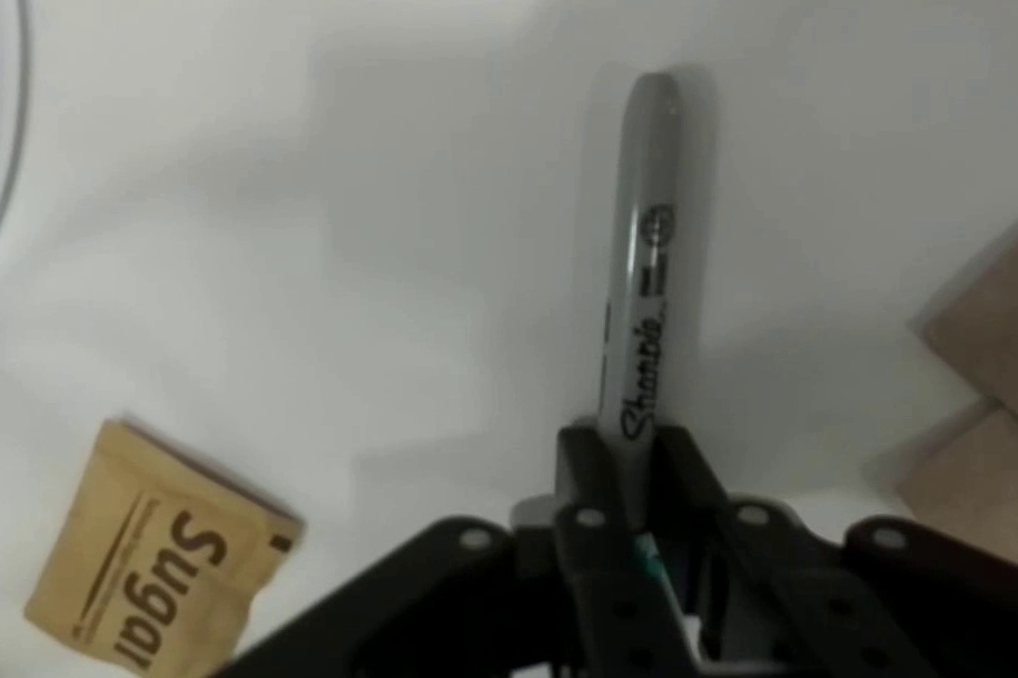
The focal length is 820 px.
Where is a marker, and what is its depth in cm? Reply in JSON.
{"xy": [648, 169], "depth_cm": 14.9}
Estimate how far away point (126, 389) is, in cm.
17.7
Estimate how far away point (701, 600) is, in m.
0.14
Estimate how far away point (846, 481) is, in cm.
17.6
